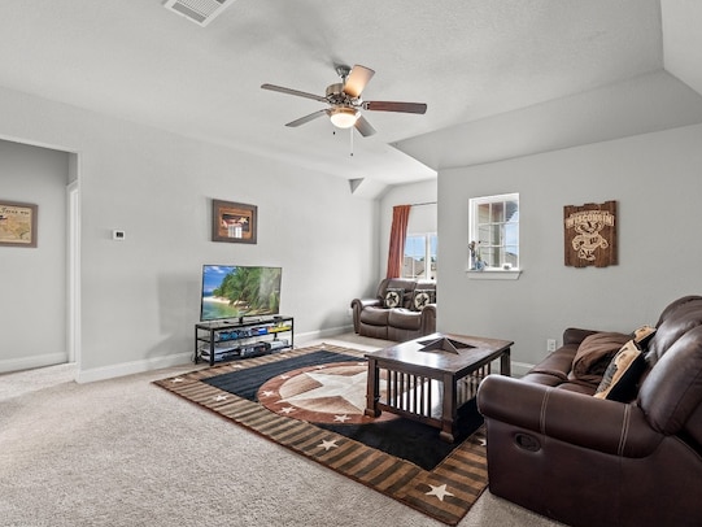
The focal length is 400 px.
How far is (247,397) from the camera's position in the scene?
11.5 ft

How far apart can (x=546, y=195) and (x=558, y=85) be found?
127 cm

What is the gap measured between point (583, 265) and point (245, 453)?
136 inches

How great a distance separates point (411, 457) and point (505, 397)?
864 mm

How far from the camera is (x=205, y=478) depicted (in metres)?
2.26

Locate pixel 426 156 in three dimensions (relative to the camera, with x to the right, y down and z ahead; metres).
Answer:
(0.93, -1.31, 4.81)

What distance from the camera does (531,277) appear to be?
4219mm

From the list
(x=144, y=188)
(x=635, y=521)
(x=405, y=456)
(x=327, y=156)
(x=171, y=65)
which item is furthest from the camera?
(x=327, y=156)

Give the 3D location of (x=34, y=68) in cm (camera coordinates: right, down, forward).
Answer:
(-247, -153, 318)

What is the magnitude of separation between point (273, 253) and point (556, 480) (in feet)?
15.0

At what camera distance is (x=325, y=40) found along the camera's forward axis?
266 centimetres

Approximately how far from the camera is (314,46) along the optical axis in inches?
107

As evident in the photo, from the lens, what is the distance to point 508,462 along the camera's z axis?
1.94 metres

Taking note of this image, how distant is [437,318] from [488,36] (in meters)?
3.25

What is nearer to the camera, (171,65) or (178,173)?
(171,65)

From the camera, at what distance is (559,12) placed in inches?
89.4

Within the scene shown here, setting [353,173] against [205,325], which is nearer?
[205,325]

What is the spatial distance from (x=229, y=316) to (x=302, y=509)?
3216 mm

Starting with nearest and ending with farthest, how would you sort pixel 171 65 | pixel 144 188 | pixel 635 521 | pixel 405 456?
pixel 635 521
pixel 405 456
pixel 171 65
pixel 144 188

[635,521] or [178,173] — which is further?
[178,173]

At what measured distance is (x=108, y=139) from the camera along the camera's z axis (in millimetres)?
4200

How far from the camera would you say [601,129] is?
11.8 feet

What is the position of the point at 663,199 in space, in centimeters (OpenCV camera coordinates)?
(279, -57, 343)
